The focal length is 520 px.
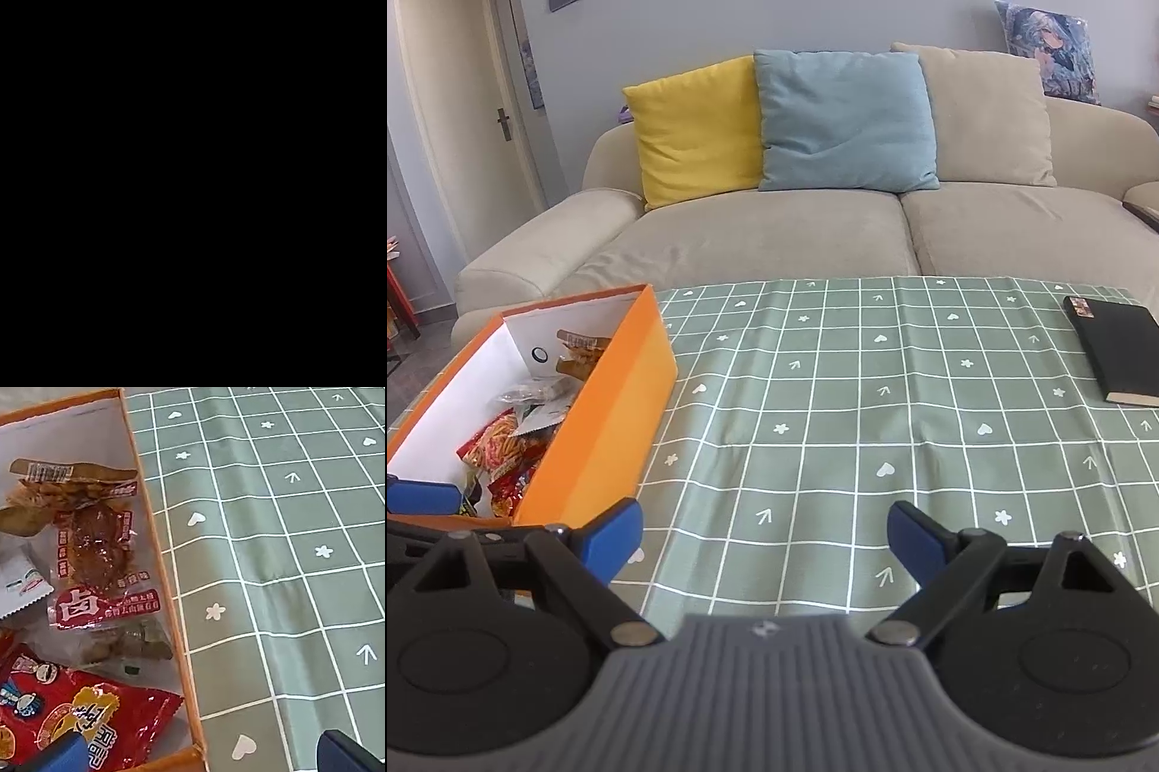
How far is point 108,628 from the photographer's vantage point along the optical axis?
30.3 cm

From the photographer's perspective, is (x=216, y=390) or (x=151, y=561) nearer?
(x=151, y=561)

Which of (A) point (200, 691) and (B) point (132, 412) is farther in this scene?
(B) point (132, 412)

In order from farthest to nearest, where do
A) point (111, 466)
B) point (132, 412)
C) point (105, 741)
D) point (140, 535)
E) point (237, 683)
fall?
1. point (132, 412)
2. point (111, 466)
3. point (140, 535)
4. point (237, 683)
5. point (105, 741)

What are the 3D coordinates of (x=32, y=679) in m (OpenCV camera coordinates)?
(-0.097, 0.059, 0.297)

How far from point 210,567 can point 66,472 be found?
0.411 ft

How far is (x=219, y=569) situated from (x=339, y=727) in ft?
0.479

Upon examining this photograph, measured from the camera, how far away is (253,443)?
0.499 meters

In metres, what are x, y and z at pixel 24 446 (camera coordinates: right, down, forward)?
(-0.131, -0.105, 0.378)

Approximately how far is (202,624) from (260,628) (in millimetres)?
40

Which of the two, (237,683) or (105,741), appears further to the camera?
(237,683)

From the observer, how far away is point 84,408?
368 mm

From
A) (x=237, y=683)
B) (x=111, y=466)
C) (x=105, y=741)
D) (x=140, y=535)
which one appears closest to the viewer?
(x=105, y=741)

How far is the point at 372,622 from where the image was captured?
0.335 metres

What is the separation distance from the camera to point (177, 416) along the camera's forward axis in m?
0.552

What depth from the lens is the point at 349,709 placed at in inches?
11.51

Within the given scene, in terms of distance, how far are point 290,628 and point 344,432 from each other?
0.263m

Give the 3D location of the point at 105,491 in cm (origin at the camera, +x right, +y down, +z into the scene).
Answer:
(-6.2, -6.3, 35.9)

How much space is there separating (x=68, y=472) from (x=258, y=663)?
176 mm

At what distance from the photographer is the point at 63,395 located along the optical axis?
0.634 meters

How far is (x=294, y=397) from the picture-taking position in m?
0.563

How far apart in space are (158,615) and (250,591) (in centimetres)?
8.1

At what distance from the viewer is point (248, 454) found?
1.590 ft
